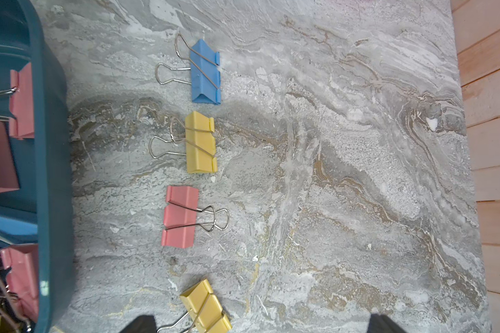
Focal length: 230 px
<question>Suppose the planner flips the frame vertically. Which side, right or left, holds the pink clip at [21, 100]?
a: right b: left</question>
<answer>b</answer>
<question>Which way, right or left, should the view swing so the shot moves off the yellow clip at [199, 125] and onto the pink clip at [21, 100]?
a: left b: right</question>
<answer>a</answer>
